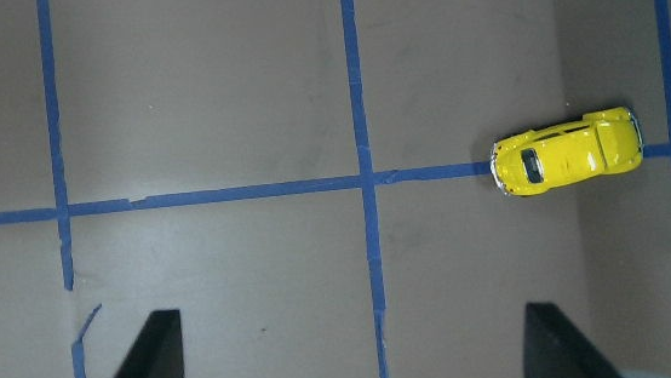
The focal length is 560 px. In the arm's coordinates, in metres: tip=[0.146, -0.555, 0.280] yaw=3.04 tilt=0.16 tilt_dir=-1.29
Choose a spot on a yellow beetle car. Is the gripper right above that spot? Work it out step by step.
Yellow beetle car: at (532, 162)
Going straight down, the gripper lands at: (346, 207)
Offset right in the image ≈ 0.135 m
Offset up in the image ≈ 0.034 m
Image right, in the arm's axes = (cos(yaw), sin(yaw)) = (cos(3.04), sin(3.04)) = (-0.995, 0.101)
Image up, in the arm's axes = (-sin(yaw), cos(yaw)) = (-0.101, -0.995)
Move = offset right * image right + offset up * image up = 0.135 * (-0.995, 0.101) + 0.034 * (-0.101, -0.995) = (-0.138, -0.020) m
New position = tip + move = (0.146, -0.555) + (-0.138, -0.020) = (0.008, -0.575) m
Length of the move = sqrt((-0.138)^2 + (-0.020)^2) = 0.139 m
Lined up (within 0.02 m)? 0.139 >= 0.02, so no
